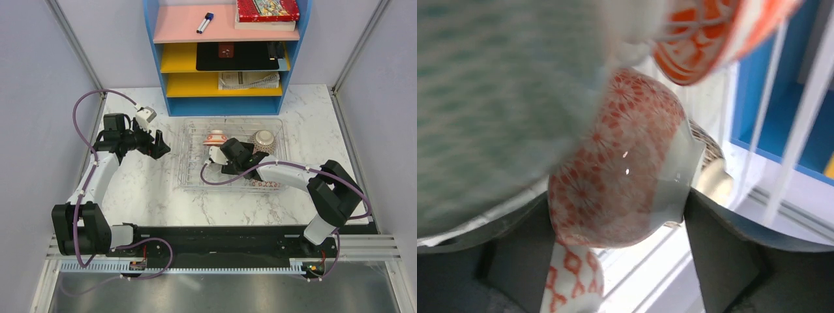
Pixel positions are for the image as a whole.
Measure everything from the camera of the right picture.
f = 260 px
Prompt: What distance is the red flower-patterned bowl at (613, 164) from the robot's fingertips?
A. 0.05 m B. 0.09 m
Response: A. 0.05 m

